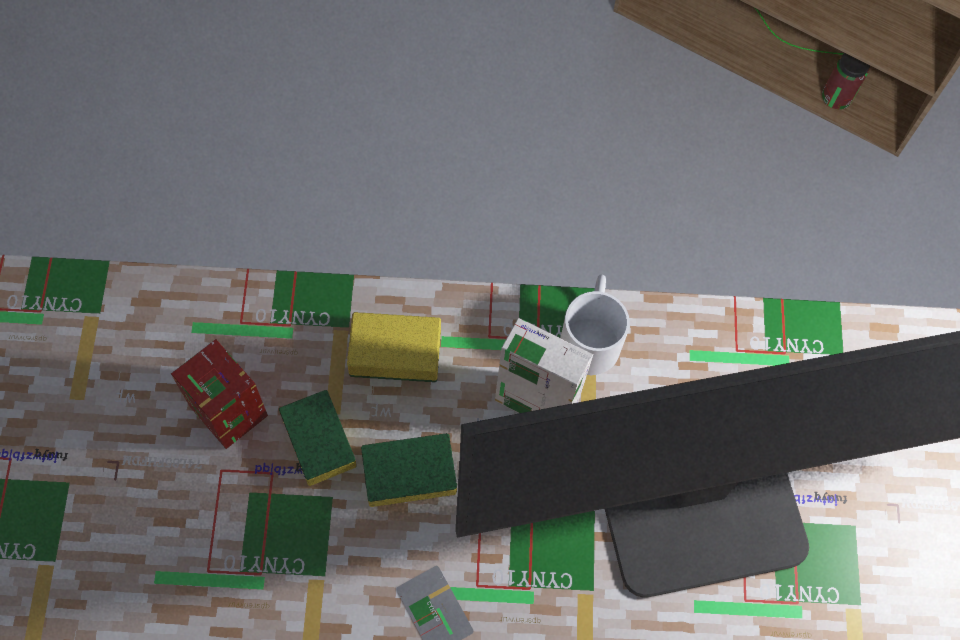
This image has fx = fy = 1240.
Q: What's the depth to the surface at column 616, row 321?
(A) 48 cm
(B) 84 cm
(C) 149 cm
A: (C)
Q: Is the surface at column 612, row 278 nearer the camera than the monitor at column 707, row 458, or is it the reverse?
(A) the monitor at column 707, row 458
(B) the surface at column 612, row 278
A: (A)
Q: quick q: the sponge at column 409, row 470 under 300 cm from the cam?
(A) No
(B) Yes
A: (B)
Q: Does the box at column 220, row 393 appear closer to the camera than the surface at column 505, row 272 in this picture?
(A) Yes
(B) No
A: (A)
Q: Camera-to-surface at column 483, row 417 range?
(A) 99 cm
(B) 148 cm
A: (B)
Q: Please report the distance between the lens and the surface at column 579, row 278.
(A) 369 cm
(B) 244 cm
(C) 559 cm
A: (B)
